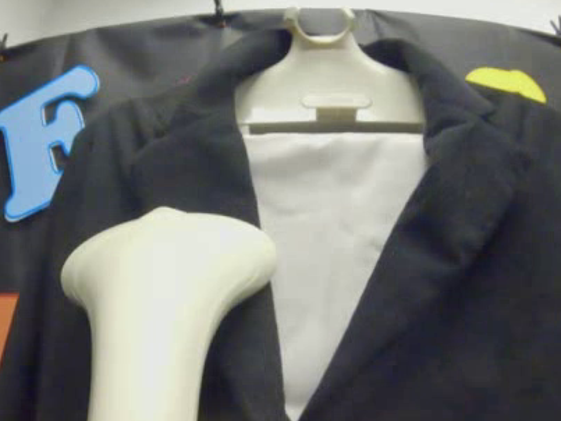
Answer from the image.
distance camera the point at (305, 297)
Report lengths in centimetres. Approximately 24.2 centimetres
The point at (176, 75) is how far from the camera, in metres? Approximately 0.883 metres
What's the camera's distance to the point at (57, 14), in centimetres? Approximately 167.8 centimetres
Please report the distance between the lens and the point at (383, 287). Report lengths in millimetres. Approximately 226 millimetres
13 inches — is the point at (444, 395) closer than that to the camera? Yes
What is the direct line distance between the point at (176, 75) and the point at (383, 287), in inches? Approximately 31.3 inches
